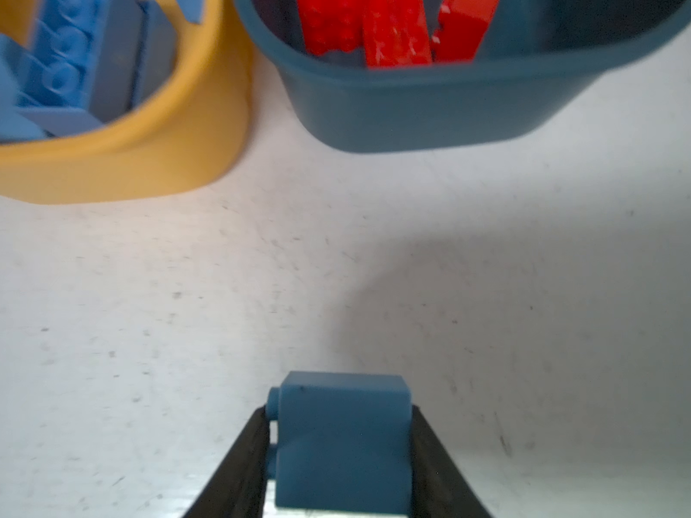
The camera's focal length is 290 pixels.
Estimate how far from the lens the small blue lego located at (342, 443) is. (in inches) 3.2
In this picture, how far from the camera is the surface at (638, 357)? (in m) 0.137
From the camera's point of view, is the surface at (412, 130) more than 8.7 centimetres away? yes
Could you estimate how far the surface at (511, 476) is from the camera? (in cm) 12.9
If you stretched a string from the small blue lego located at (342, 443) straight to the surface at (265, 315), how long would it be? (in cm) 7.6
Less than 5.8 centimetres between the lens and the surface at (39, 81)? no
